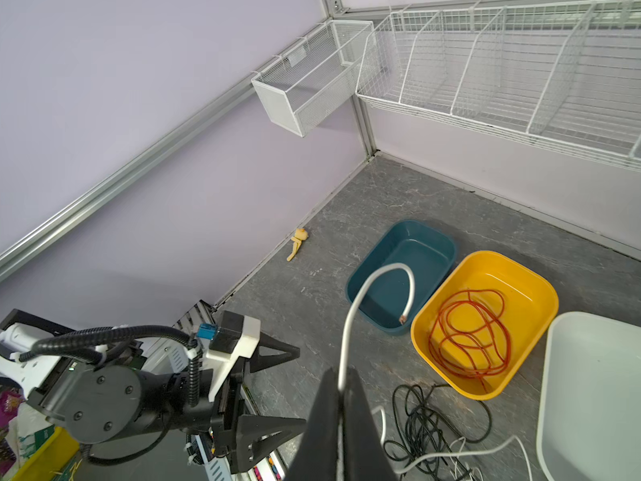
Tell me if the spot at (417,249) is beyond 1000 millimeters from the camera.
No.

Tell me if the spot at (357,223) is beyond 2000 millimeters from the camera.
No.

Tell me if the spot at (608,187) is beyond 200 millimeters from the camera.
Yes.

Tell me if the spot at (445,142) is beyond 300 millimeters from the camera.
Yes.

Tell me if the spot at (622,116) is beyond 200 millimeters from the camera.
Yes.

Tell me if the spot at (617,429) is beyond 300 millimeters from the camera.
Yes.

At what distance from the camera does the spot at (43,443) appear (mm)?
I'd say 649 millimeters.

